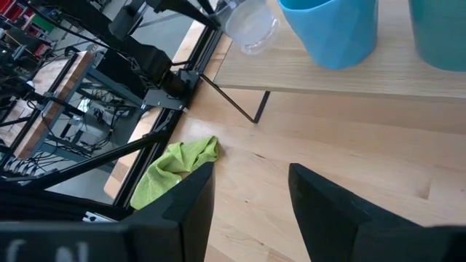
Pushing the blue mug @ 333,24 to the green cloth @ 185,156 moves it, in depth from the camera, farther
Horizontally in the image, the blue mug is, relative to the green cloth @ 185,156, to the right.
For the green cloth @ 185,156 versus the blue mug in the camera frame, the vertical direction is down.
